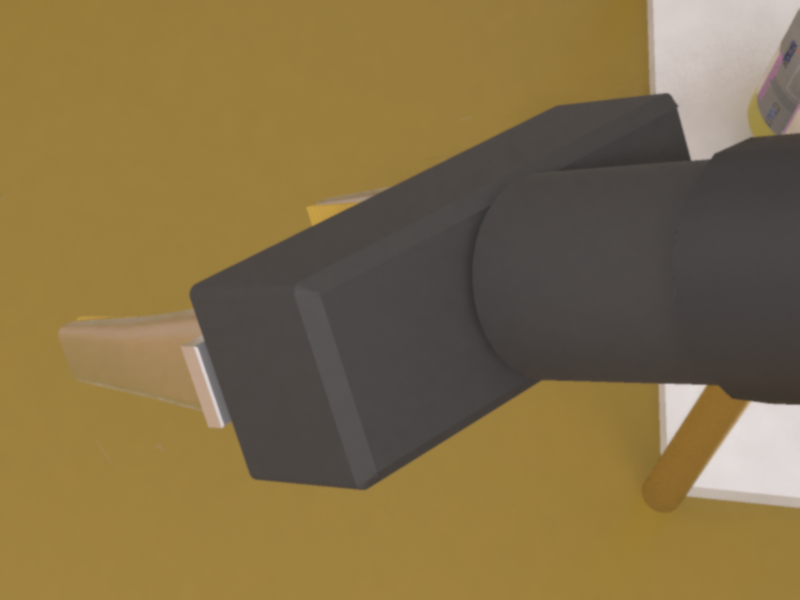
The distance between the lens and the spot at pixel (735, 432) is 88.8cm.
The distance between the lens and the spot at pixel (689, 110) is 97.4cm.
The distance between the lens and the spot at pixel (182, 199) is 91.5cm.
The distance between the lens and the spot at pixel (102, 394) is 86.0cm.
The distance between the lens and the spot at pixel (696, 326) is 37.8cm.
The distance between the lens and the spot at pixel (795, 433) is 89.3cm.
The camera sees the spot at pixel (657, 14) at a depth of 100.0cm.
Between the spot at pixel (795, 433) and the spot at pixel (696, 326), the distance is 53.2cm.
